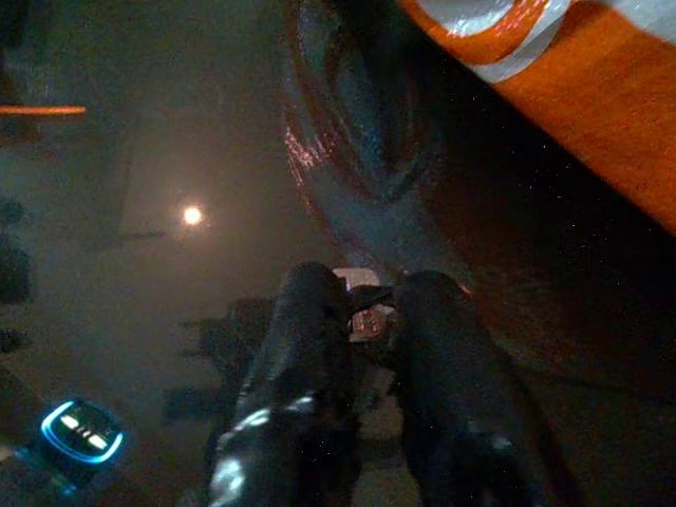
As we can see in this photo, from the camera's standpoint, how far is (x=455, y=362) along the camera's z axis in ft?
0.215

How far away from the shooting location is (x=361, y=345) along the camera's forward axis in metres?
0.101

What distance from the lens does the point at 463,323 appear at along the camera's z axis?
73mm

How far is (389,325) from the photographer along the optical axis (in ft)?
0.309

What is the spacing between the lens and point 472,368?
6.5 centimetres

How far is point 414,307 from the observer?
0.077 meters

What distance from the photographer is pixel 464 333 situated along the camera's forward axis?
0.232 ft
